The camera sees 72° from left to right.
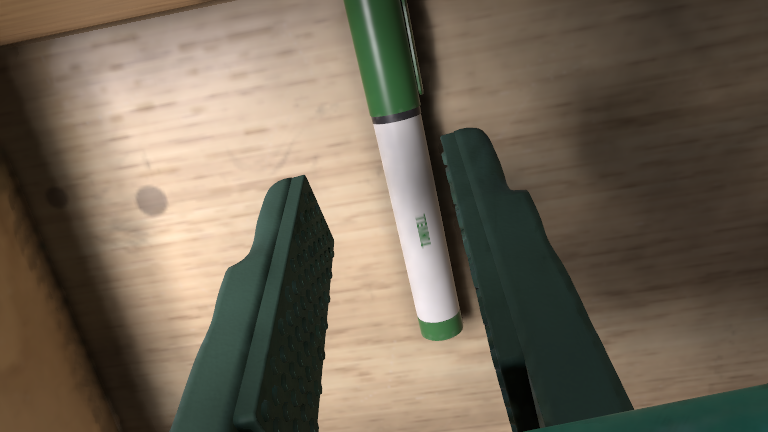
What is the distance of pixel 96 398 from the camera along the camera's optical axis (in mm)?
236

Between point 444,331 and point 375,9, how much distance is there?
0.118 meters

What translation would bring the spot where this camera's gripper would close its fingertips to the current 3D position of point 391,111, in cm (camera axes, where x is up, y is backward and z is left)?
(2.1, -3.0, -0.3)

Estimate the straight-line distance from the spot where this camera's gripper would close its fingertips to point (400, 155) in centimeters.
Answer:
3.7

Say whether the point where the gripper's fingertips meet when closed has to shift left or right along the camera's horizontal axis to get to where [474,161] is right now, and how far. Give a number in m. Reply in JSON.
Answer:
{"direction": "right", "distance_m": 0.019}

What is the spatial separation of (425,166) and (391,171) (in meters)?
0.012

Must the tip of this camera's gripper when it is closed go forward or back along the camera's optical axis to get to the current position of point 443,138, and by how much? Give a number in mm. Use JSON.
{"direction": "back", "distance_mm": 21}

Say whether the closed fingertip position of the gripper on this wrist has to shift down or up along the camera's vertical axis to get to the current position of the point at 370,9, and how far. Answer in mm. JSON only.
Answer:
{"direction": "up", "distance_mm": 51}

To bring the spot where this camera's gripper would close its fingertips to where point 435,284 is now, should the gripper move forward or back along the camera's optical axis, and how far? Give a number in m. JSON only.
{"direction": "forward", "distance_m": 0.051}

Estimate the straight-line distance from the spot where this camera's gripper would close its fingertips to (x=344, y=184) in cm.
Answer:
6.0

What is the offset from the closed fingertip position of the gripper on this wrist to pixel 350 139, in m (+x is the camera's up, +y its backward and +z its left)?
(0.015, -0.052, 0.012)

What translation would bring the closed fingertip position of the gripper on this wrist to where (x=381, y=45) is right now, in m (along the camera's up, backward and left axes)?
(0.041, -0.023, 0.001)

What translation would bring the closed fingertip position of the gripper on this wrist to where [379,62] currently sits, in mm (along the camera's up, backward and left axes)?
(36, -25, 1)

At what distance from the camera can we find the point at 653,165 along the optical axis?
0.195 m

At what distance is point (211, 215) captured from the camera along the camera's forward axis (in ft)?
0.689

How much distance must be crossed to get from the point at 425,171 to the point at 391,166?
0.47 inches

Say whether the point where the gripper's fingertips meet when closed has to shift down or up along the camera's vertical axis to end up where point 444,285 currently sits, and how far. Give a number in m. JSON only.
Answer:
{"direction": "down", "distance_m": 0.039}

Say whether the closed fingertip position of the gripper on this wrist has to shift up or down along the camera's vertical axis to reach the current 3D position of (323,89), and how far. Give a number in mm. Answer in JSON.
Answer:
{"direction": "up", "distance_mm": 32}

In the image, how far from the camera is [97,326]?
0.230 m

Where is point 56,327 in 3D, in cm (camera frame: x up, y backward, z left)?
(-4.6, -21.9, 13.5)
